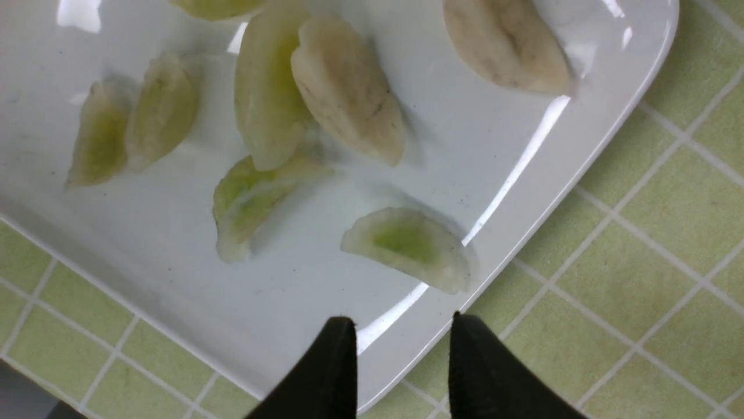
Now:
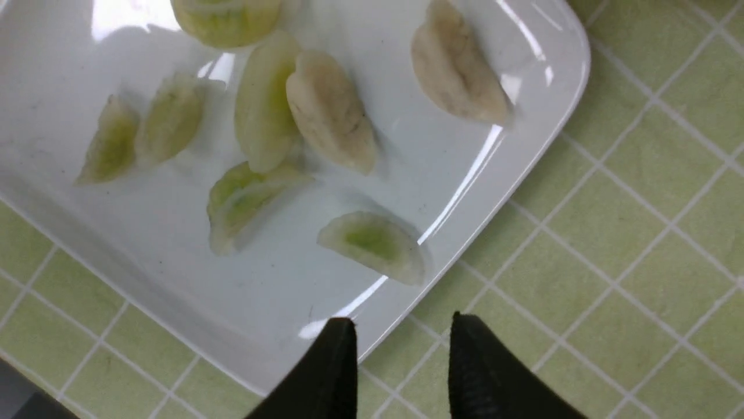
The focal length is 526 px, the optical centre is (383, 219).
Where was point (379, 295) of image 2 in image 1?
[417, 305]
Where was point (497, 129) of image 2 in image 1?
[561, 103]
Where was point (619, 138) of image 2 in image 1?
[714, 102]
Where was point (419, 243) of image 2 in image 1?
[464, 242]
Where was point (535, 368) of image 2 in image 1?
[604, 377]
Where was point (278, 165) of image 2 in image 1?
[289, 159]
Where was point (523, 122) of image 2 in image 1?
[590, 89]
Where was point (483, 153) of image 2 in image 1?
[538, 131]
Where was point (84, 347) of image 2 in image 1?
[100, 359]
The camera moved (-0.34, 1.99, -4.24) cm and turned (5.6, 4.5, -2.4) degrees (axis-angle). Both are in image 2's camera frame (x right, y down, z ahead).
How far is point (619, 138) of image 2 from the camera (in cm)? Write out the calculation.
Match in image 1: (714, 102)
Lens distortion: small
Without the rotation = (714, 102) rotated by (-5.6, -4.5, 2.4) degrees = (658, 171)
Disparity in x = 658 − 619 = 39 px
Pixels from centre = 658 − 383 = 275 px
Depth = (focal length × move right − pixels from centre × move ahead) ÷ disparity = (526 × (-0.34) − 275 × (-4.24)) ÷ 39 = (-178.84 − (-1166)) ÷ 39 = 987.16 ÷ 39 = 25.3 cm
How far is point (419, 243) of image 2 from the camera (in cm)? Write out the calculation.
Match in image 1: (464, 242)
Lens distortion: small
Without the rotation = (464, 242) rotated by (-5.6, -4.5, 2.4) degrees = (421, 296)
Disparity in y = 296 − 243 = 53 px
Pixels from centre = 296 − 219 = 77 px
Depth = (focal length × move down − pixels from centre × move ahead) ÷ disparity = (526 × 1.99 − 77 × (-4.24)) ÷ 53 = (1046.74 − (-326.48)) ÷ 53 = 1373.22 ÷ 53 = 25.9 cm
